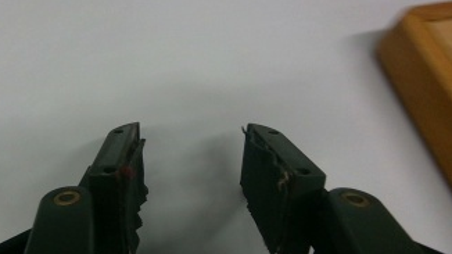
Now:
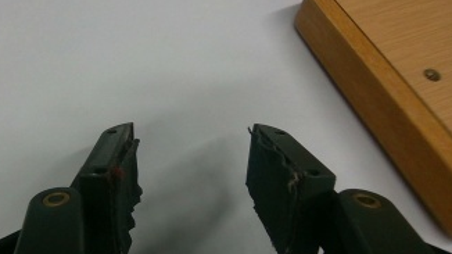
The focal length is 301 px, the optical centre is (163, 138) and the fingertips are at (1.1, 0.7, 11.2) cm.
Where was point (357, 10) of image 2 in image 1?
out of view
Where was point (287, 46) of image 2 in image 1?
[362, 73]
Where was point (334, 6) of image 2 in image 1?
[428, 36]
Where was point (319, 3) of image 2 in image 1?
[411, 31]
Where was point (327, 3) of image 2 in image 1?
[421, 32]
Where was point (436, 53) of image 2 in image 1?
out of view
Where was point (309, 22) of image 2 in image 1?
[395, 51]
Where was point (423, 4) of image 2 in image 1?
out of view
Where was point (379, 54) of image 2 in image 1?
out of view
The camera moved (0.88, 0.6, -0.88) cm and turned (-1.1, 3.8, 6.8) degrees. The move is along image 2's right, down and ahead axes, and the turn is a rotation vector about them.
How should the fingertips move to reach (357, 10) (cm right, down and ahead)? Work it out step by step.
Match in image 1: out of view, so can't triangulate
Depth ~ 12.9 cm
Right of the camera = (x - centre x) * depth / focal length = (357 - 163) * 12.9 / 301 = 8.3 cm
Down from the camera = (y - centre y) * depth / focal length = (10 - 138) * 12.9 / 301 = -5.5 cm
From the fingertips = (right, down, depth) - fingertips = (8.3, -5.5, 12.9) - (1.1, 0.7, 11.2) = (7.2, -6.2, 1.7) cm
Between the fingers? no
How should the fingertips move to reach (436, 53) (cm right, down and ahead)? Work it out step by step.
Match in image 1: out of view, so can't triangulate
Depth ~ 11.9 cm
Right of the camera = (x - centre x) * depth / focal length = (436 - 163) * 11.9 / 301 = 10.8 cm
Down from the camera = (y - centre y) * depth / focal length = (53 - 138) * 11.9 / 301 = -3.4 cm
From the fingertips = (right, down, depth) - fingertips = (10.8, -3.4, 11.9) - (1.1, 0.7, 11.2) = (9.7, -4.1, 0.7) cm
Between the fingers? no
